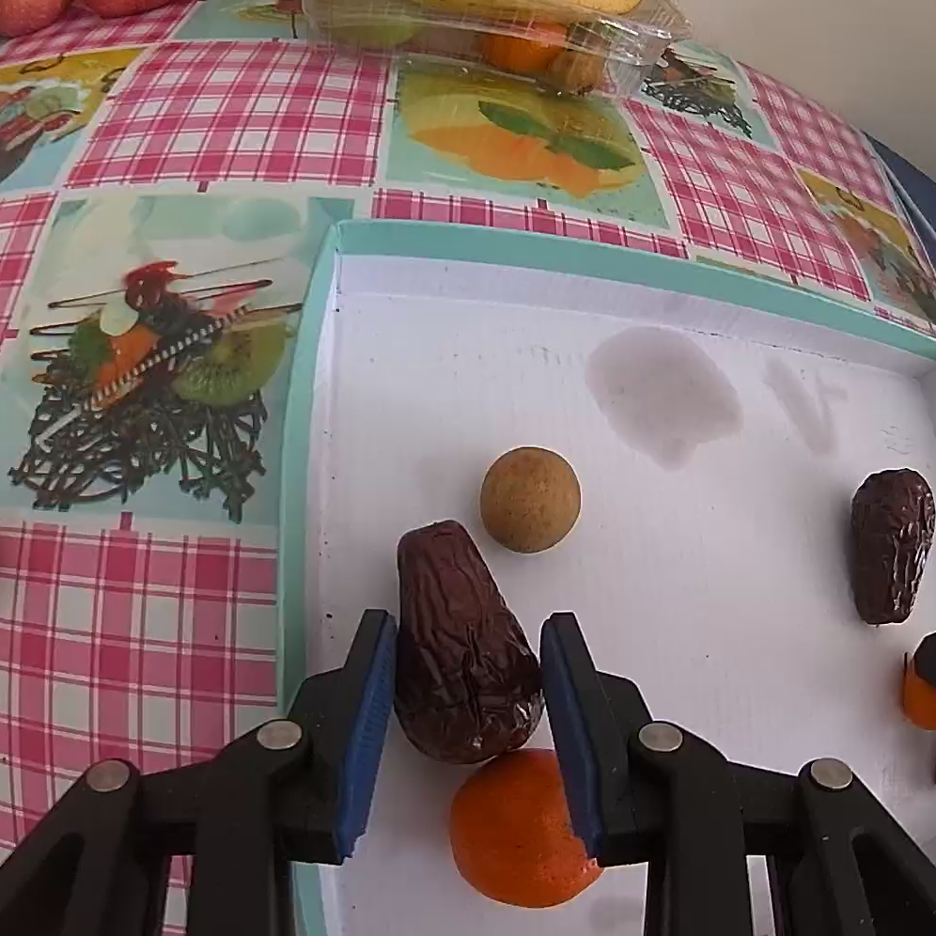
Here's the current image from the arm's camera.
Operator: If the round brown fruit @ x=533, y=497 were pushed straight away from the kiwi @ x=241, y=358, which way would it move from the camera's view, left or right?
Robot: right
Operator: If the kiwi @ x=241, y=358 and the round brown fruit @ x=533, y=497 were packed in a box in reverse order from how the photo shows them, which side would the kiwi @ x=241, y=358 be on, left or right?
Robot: right
